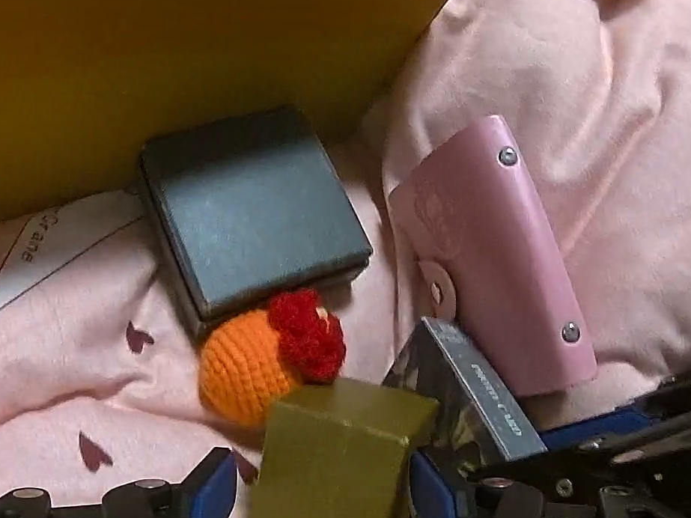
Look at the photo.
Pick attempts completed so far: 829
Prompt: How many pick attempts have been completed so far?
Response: 829 pick attempts have been completed so far.

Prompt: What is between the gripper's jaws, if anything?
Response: A small olive-gold box is between the gripper's jaws.

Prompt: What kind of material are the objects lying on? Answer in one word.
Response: Fabric

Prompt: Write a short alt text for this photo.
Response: Several small boxes, a pink case and an orange knitted item lie on pink cloth with a heart pattern.

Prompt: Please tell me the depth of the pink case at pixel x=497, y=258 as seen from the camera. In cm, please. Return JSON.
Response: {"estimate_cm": 19.2}

